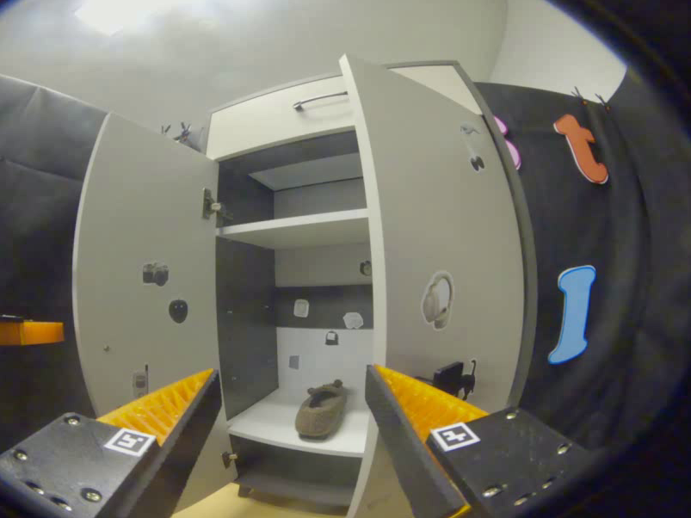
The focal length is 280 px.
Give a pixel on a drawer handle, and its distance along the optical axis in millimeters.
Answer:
[321, 100], 406 millimeters

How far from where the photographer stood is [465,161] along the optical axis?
0.289 m

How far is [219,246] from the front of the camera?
0.470m

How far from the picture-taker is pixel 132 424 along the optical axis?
6.5 centimetres

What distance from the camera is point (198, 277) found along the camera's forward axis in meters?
0.388

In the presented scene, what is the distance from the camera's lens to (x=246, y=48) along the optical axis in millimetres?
1239

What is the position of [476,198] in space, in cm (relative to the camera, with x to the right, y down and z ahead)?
(15.4, -7.7, 28.9)

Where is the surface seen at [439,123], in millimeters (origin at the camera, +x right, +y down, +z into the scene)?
(118, -176, 276)

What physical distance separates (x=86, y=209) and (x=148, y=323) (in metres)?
0.181

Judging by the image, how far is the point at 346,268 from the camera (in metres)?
0.677

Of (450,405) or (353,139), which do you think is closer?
(450,405)

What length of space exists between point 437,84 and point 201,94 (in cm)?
161.6

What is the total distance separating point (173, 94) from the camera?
1.194m

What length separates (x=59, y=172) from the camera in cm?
34.8

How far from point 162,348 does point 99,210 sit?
222 millimetres

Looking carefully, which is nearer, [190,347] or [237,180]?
[190,347]

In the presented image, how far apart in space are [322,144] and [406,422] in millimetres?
452

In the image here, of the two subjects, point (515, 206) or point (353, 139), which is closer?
point (515, 206)
